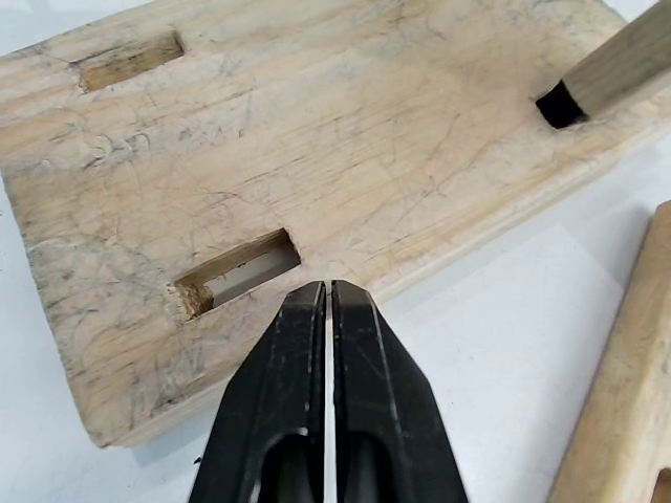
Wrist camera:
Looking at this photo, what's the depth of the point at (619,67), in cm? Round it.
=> 12 cm.
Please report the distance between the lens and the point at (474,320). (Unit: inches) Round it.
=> 5 in.
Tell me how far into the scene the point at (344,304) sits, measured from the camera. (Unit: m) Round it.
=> 0.08 m.
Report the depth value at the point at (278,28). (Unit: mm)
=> 143 mm.
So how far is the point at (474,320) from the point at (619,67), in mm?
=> 109 mm.
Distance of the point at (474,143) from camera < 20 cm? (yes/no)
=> Yes.
